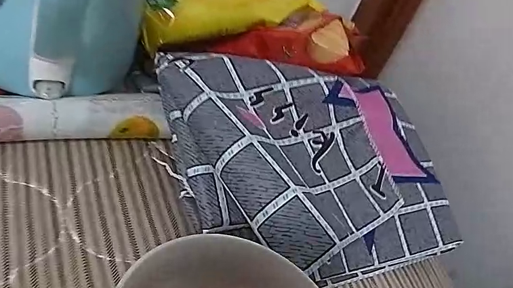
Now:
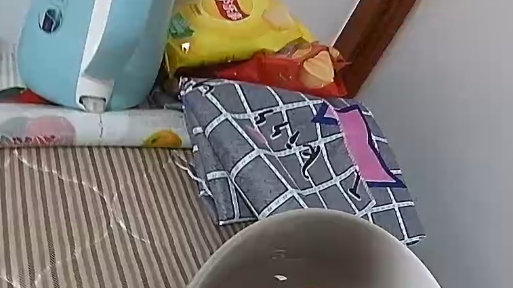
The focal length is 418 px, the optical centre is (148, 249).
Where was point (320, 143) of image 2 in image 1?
[334, 129]
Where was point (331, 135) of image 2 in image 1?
[347, 119]
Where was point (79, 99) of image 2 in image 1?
[33, 84]
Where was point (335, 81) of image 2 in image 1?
[350, 55]
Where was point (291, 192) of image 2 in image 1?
[295, 191]
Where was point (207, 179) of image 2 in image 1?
[187, 175]
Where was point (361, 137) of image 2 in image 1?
[384, 123]
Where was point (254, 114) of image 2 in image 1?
[249, 94]
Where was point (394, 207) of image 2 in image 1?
[426, 207]
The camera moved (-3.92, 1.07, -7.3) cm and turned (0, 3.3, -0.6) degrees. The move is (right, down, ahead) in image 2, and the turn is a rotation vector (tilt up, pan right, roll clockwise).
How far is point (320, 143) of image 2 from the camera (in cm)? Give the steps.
In image 1: (334, 129)
Lens distortion: too large to triangulate
Estimated depth ~ 38.8 cm
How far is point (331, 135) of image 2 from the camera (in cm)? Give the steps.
In image 1: (347, 119)
Lens distortion: too large to triangulate
Estimated depth ~ 39.0 cm
